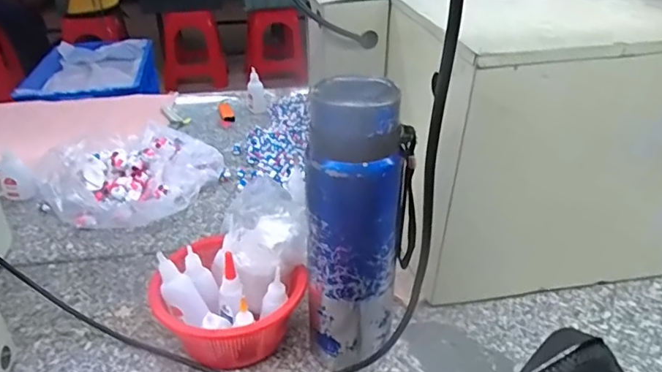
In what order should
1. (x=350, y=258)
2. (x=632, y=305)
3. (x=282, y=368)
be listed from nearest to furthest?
(x=350, y=258) → (x=282, y=368) → (x=632, y=305)

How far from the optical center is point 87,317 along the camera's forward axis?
563 mm

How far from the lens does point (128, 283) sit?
61.8 centimetres

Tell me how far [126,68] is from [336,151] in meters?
2.155

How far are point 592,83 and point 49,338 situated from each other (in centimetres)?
58.7

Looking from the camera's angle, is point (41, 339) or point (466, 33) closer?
point (466, 33)

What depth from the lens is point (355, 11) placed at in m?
0.590

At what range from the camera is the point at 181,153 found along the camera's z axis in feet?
2.641

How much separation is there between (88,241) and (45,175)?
0.551 feet

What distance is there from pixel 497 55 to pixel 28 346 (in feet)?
1.747

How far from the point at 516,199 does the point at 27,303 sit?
554 mm

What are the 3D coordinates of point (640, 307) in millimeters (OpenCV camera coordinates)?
(339, 133, 579)

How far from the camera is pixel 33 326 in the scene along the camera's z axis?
553 mm

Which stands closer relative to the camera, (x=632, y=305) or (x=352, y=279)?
(x=352, y=279)

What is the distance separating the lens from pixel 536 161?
0.498m

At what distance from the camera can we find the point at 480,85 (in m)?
0.431

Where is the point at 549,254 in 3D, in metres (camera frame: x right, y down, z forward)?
(0.239, 0.075, 0.575)

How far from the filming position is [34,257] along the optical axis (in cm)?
65.8

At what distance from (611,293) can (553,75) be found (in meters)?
0.295

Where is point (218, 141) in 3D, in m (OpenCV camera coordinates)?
(-0.211, -0.083, 0.960)

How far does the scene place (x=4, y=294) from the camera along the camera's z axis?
59.8cm

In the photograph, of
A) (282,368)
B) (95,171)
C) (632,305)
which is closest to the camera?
(282,368)

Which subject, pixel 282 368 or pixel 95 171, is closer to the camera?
pixel 282 368
